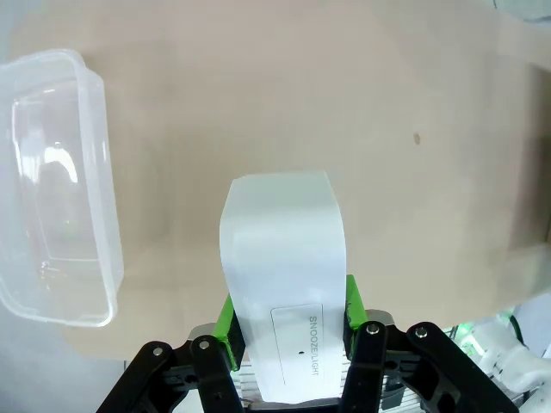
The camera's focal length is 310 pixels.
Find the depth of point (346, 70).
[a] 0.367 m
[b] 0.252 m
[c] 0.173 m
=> [a]
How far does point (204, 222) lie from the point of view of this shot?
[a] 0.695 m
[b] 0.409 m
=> [b]
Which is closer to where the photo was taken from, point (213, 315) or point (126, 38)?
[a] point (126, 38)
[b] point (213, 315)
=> [a]
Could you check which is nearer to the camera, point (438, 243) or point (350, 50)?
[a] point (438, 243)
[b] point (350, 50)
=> [b]
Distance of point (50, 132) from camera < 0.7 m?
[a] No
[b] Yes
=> [b]
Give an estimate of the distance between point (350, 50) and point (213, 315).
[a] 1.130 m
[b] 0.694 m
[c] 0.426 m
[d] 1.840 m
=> [c]
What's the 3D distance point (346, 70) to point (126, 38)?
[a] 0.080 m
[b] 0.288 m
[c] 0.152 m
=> [b]
